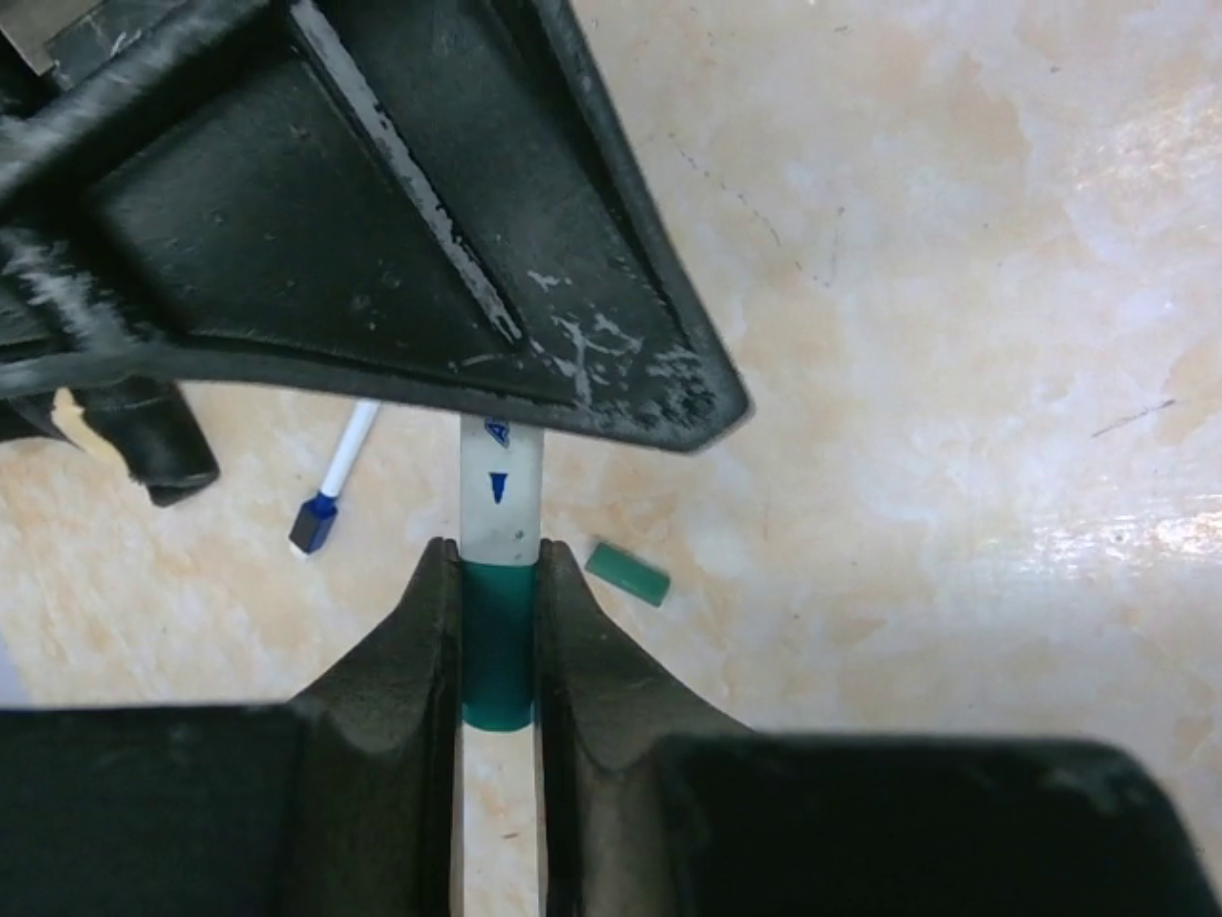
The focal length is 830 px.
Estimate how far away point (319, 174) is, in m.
0.092
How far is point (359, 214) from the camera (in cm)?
9.4
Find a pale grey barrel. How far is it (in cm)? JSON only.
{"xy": [501, 501], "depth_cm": 12.6}
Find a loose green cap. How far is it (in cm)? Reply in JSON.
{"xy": [627, 572], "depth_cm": 30.3}
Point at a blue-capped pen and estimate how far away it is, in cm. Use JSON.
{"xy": [333, 488], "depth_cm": 36.1}
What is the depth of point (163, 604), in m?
0.463
